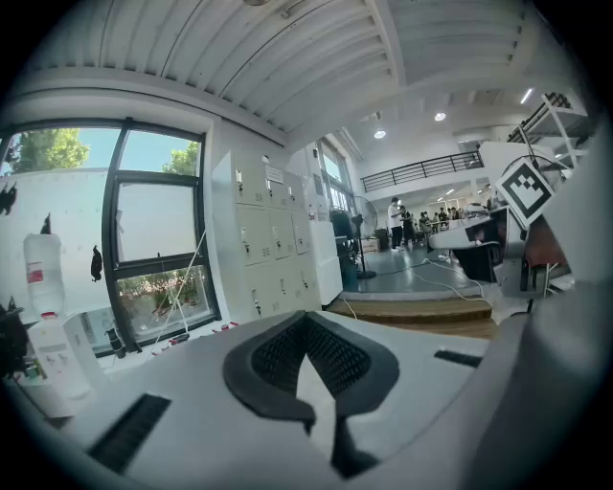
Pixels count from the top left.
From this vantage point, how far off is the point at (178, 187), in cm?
117.6

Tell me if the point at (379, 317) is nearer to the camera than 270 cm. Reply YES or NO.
YES.

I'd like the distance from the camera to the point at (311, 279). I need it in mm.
1550

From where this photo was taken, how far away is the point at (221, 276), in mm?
1145

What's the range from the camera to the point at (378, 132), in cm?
493.8

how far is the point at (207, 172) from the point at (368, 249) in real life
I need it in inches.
199.6

